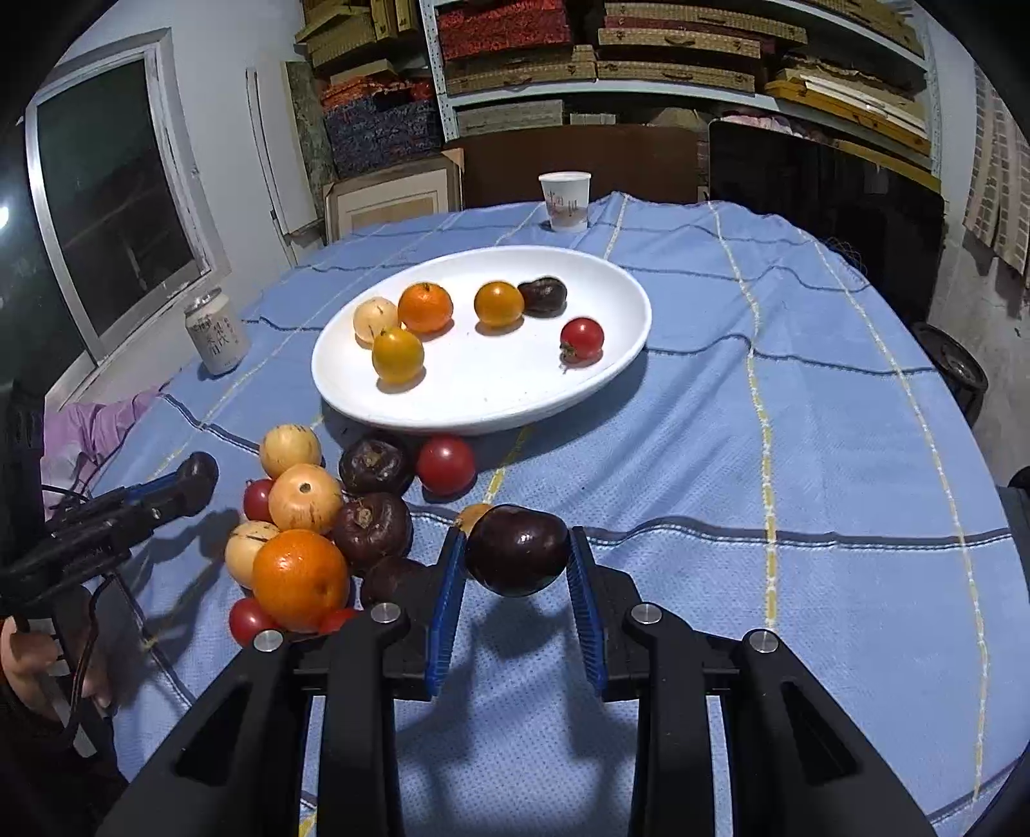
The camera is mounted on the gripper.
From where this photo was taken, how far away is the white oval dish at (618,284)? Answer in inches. 11.9 inches
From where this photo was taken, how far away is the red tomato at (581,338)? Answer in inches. 9.9 inches
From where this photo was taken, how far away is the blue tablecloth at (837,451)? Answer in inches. 7.4 inches
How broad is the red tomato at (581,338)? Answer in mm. 29 millimetres
